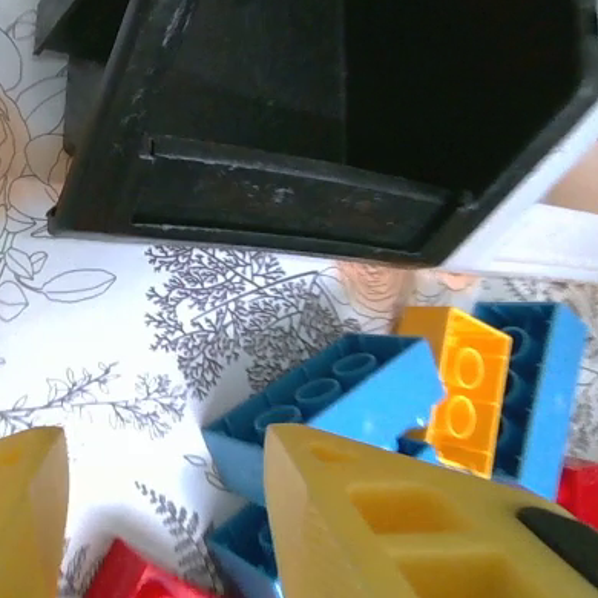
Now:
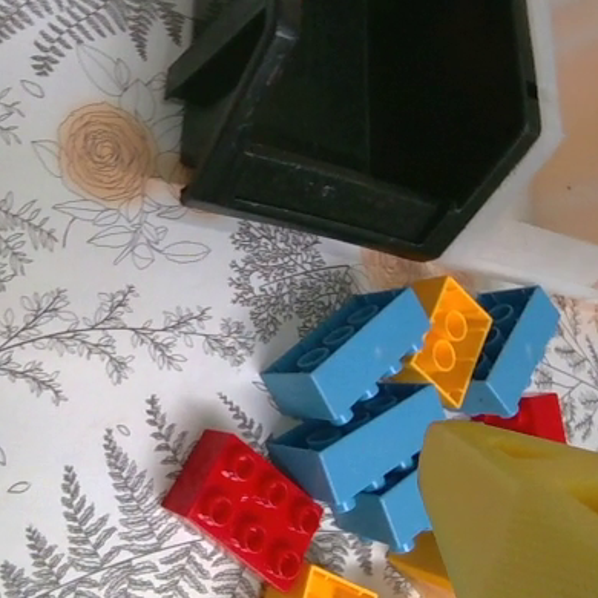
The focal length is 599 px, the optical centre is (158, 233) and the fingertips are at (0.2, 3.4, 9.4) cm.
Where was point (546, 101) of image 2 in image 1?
out of view
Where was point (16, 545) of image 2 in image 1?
out of view
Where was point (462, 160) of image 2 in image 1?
[479, 129]
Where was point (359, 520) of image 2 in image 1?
out of view
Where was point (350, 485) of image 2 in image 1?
out of view
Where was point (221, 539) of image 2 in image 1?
out of view
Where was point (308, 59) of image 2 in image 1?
out of view
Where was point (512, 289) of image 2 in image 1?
[526, 301]
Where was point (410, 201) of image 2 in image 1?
[405, 196]
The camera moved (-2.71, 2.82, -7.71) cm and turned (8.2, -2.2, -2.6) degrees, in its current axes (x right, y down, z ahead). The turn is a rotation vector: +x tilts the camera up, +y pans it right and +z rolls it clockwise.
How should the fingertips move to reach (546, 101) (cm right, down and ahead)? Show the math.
Match in image 1: out of view, so can't triangulate
Estimated depth ≈ 22.3 cm
Right of the camera ≈ 14.6 cm
Down from the camera ≈ -5.0 cm
Offset = (right, down, depth) − fingertips = (14.6, -5.0, 22.3) − (0.2, 3.4, 9.4) = (14.4, -8.4, 12.9) cm
If I closed now, would that point be between the fingertips? no
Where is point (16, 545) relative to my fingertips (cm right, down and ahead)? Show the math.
Match in image 1: out of view, so can't triangulate
Estimated depth ≈ 18.5 cm
Right of the camera = (x − centre x) × depth / focal length = (16 − 158) × 18.5 / 599 = -4.4 cm
Down from the camera = (y − centre y) × depth / focal length = (545 − 233) × 18.5 / 599 = 9.6 cm
Offset = (right, down, depth) − fingertips = (-4.4, 9.6, 18.5) − (0.2, 3.4, 9.4) = (-4.6, 6.2, 9.1) cm
If I closed now, would that point be between the fingertips? no
